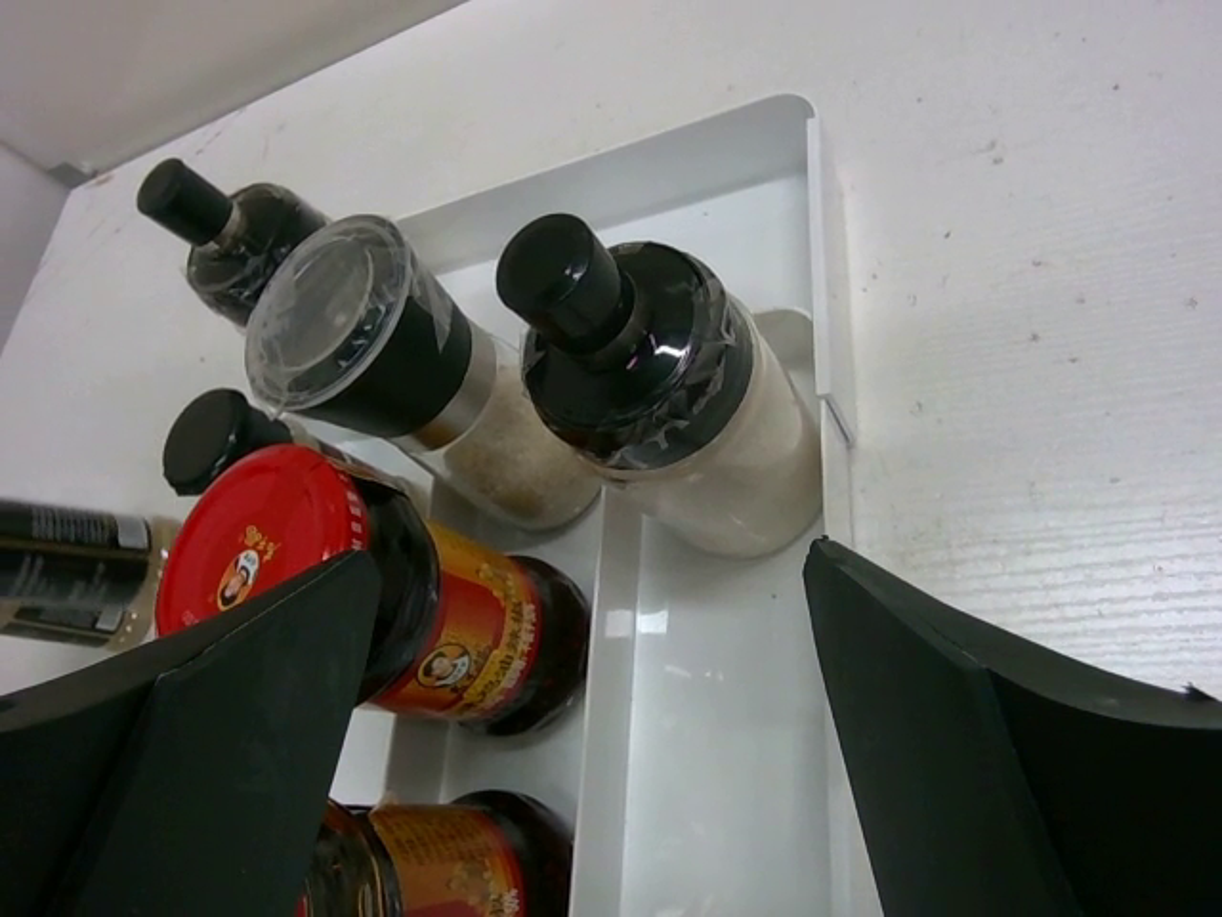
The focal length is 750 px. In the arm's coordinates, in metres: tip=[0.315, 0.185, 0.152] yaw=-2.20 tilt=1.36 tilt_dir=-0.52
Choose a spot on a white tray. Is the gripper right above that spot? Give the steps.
White tray: pixel (694, 772)
Spot straight below the gripper: (777, 673)
Offset right in the picture ≈ -0.032 m
Offset up in the picture ≈ -0.029 m
Picture right, in the arm's axes = (cos(yaw), sin(yaw)) = (cos(-2.20), sin(-2.20)) = (-0.589, -0.808)
Picture up, in the arm's axes = (-sin(yaw), cos(yaw)) = (0.808, -0.589)
Move = offset right × picture right + offset up × picture up = -0.032 × (-0.589, -0.808) + (-0.029) × (0.808, -0.589) = (-0.005, 0.043) m
Target = tip + move = (0.315, 0.185) + (-0.005, 0.043) = (0.310, 0.228) m
Distance to move = √((-0.005)² + 0.043²) = 0.043 m
Lined up (within 0.02 m)? 0.043 ≥ 0.02, so no
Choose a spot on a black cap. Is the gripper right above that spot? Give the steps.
Black cap: pixel (176, 199)
Spot straight below the gripper: (777, 673)
Offset right in the picture ≈ -0.165 m
Offset up in the picture ≈ 0.163 m
Picture right, in the arm's axes = (cos(yaw), sin(yaw)) = (cos(-2.20), sin(-2.20)) = (-0.589, -0.808)
Picture up, in the arm's axes = (-sin(yaw), cos(yaw)) = (0.808, -0.589)
Move = offset right × picture right + offset up × picture up = -0.165 × (-0.589, -0.808) + 0.163 × (0.808, -0.589) = (0.229, 0.037) m
Target = tip + move = (0.315, 0.185) + (0.229, 0.037) = (0.544, 0.222) m
Distance to move = √(0.229² + 0.037²) = 0.232 m
Lined up (within 0.02 m)? 0.232 ≥ 0.02, so no
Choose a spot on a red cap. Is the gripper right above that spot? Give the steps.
Red cap: pixel (281, 511)
Spot straight below the gripper: (777, 673)
Offset right in the picture ≈ -0.080 m
Offset up in the picture ≈ 0.023 m
Picture right, in the arm's axes = (cos(yaw), sin(yaw)) = (cos(-2.20), sin(-2.20)) = (-0.589, -0.808)
Picture up, in the arm's axes = (-sin(yaw), cos(yaw)) = (0.808, -0.589)
Move = offset right × picture right + offset up × picture up = -0.080 × (-0.589, -0.808) + 0.023 × (0.808, -0.589) = (0.066, 0.051) m
Target = tip + move = (0.315, 0.185) + (0.066, 0.051) = (0.381, 0.236) m
Distance to move = √(0.066² + 0.051²) = 0.083 m
Lined up (within 0.02 m)? 0.083 ≥ 0.02, so no
